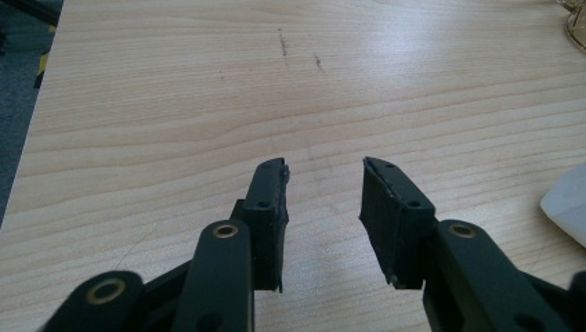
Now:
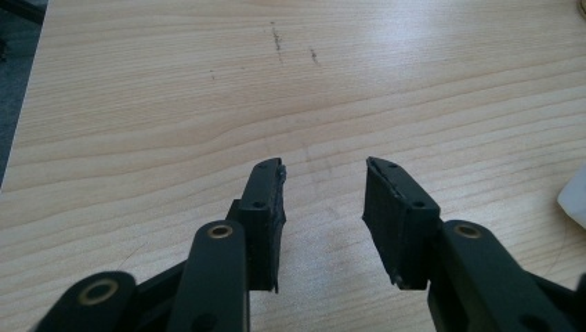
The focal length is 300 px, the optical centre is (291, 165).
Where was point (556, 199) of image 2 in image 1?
[539, 204]
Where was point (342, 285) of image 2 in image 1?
[339, 275]
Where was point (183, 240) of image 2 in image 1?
[190, 228]
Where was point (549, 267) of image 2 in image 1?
[531, 266]
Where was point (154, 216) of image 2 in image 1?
[163, 205]
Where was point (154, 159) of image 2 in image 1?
[164, 152]
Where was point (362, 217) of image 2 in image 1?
[359, 217]
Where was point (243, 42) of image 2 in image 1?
[252, 46]
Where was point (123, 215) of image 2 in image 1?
[134, 203]
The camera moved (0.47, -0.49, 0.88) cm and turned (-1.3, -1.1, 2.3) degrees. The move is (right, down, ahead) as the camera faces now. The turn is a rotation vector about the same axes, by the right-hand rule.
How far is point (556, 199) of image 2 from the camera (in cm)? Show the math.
In image 1: (539, 204)
Lens distortion: small
Without the rotation = (539, 204) rotated by (1.3, 1.1, -2.3) degrees = (550, 187)
Parallax in y = 187 - 199 = -12 px
Pixels from centre = 187 - 165 = 22 px
Depth = (focal length × move down - pixels from centre × move ahead) / parallax = (300 × (-0.49) - 22 × 0.88) / (-12) = (-147 - 19.36) / (-12) = -166.36 / (-12) = 13.9 cm
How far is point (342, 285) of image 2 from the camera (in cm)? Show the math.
In image 1: (339, 275)
Lens distortion: small
Without the rotation = (339, 275) rotated by (1.3, 1.1, -2.3) degrees = (349, 266)
Parallax in y = 266 - 285 = -19 px
Pixels from centre = 266 - 165 = 101 px
Depth = (focal length × move down - pixels from centre × move ahead) / parallax = (300 × (-0.49) - 101 × 0.88) / (-19) = (-147 - 88.88) / (-19) = -235.88 / (-19) = 12.4 cm
